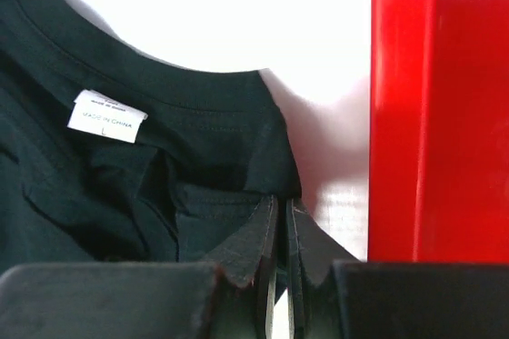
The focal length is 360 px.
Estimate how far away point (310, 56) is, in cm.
15.5
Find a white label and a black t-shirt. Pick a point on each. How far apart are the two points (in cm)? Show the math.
White label: pixel (106, 114), depth ~ 16.0 cm
Black t-shirt: pixel (109, 188), depth ~ 16.8 cm
Difference in the image plane ~ 3.4 cm
Depth difference = 16.8 - 16.0 = 0.8 cm
Distance = sqrt(difference in the image plane**2 + depth difference**2) = sqrt(3.4**2 + 0.8**2) = 3.5 cm
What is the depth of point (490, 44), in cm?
13.9
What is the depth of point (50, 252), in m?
0.176
